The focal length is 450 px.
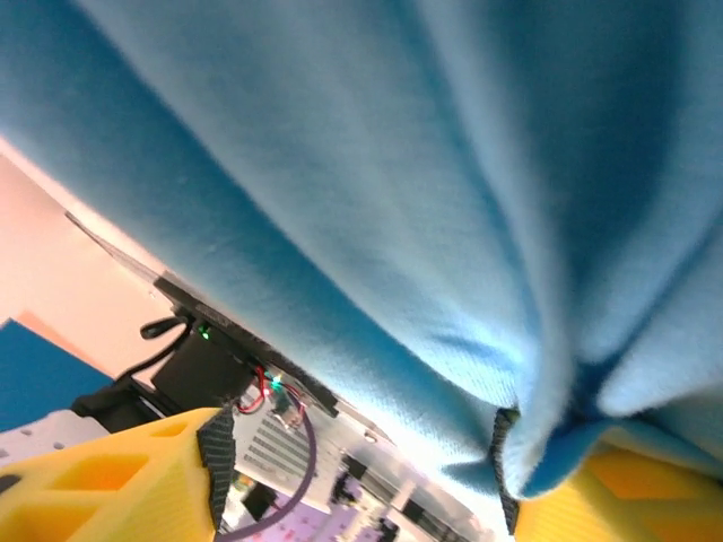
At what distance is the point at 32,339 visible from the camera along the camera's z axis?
20.32 inches

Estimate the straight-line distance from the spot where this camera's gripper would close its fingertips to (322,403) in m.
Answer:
0.223

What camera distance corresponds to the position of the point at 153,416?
309 millimetres

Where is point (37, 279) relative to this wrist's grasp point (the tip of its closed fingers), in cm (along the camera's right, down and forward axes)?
(-37.3, -2.4, 41.4)

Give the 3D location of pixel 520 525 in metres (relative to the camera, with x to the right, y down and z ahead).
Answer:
(0.030, 0.047, 0.082)

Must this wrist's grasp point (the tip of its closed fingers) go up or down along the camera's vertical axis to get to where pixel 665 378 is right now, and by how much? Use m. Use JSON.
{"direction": "up", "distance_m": 0.020}

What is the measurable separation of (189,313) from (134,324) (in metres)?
0.292

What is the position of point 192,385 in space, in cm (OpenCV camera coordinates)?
(-12.1, 8.3, 32.0)

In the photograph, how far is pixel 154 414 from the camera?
311mm

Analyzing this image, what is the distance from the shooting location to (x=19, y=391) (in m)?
0.514

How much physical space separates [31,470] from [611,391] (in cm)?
8.6

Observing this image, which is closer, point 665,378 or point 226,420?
point 665,378

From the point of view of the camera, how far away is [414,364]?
8.5cm

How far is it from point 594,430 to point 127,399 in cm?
31.7

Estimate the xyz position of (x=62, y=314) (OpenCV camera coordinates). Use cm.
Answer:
(-36.3, 5.3, 53.8)

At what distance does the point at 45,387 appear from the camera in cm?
53.6

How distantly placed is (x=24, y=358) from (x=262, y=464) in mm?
352

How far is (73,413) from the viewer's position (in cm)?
26.5

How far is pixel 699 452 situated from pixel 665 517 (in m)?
0.012

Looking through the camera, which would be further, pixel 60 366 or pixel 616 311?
pixel 60 366

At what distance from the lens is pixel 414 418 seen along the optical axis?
8.6cm

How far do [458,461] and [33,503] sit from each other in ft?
0.237

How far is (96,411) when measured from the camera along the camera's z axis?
27.8 cm

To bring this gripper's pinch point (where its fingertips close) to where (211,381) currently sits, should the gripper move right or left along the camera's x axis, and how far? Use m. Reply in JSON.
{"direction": "left", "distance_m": 0.110}

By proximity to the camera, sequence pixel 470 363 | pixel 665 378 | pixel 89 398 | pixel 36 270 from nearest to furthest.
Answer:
pixel 665 378 → pixel 470 363 → pixel 89 398 → pixel 36 270

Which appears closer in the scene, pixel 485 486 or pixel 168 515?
pixel 168 515

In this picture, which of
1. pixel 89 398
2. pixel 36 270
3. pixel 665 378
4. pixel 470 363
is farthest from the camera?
pixel 36 270
